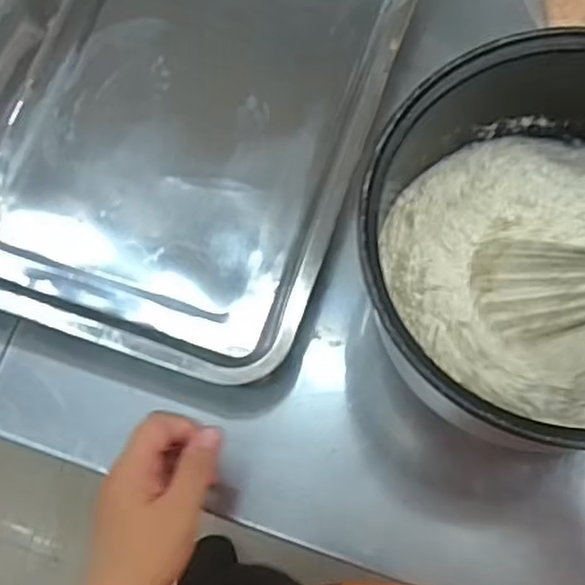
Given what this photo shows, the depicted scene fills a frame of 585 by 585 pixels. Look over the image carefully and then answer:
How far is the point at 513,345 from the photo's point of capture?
42.9 cm

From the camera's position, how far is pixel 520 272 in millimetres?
455

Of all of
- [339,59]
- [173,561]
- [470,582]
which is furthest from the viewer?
[339,59]

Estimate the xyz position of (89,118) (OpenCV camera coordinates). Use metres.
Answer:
(-0.150, -0.125, 0.560)

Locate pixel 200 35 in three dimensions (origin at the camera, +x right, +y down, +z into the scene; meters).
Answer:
(-0.069, -0.190, 0.583)

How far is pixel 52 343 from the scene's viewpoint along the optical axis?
0.504 m

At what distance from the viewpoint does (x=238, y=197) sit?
53.4 cm

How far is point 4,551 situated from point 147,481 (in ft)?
3.837

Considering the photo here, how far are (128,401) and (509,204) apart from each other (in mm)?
281

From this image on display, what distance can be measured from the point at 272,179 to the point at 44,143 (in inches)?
6.73

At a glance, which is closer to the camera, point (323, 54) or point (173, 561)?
point (173, 561)

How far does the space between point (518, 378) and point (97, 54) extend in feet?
1.307

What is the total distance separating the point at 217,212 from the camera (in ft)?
1.739

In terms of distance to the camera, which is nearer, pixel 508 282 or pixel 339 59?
pixel 508 282

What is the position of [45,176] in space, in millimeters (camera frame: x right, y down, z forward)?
(-180, -80, 544)

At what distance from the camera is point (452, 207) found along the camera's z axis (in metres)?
0.463

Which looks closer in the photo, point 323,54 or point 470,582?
point 470,582

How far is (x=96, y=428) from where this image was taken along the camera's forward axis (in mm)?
473

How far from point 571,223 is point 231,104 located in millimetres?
263

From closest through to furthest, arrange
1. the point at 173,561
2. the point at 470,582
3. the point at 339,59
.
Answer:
the point at 173,561 < the point at 470,582 < the point at 339,59

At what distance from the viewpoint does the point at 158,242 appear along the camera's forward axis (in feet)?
1.721

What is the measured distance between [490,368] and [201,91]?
0.305 m

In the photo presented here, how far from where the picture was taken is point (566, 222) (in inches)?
18.37
